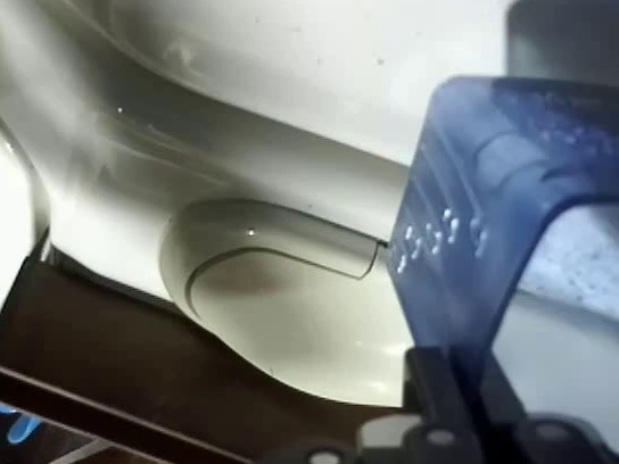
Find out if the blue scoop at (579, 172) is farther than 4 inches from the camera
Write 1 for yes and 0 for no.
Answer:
1
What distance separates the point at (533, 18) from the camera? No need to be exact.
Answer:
Approx. 8 inches.
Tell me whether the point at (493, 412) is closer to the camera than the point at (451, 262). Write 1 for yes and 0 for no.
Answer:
1
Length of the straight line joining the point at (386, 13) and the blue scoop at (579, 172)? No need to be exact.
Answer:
Approx. 3 inches.
